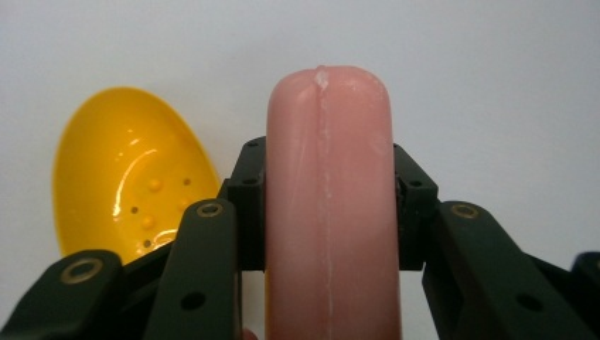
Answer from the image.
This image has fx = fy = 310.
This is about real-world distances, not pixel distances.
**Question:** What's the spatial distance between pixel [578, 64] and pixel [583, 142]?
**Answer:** 6.7 centimetres.

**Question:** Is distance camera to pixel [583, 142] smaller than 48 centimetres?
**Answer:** Yes.

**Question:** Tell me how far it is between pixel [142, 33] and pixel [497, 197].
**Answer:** 28.0 centimetres.

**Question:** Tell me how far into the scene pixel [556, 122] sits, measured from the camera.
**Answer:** 22.1 centimetres.

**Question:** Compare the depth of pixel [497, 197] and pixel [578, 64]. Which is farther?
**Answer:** Pixel [578, 64].

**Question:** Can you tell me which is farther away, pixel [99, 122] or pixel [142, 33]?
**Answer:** Pixel [142, 33].

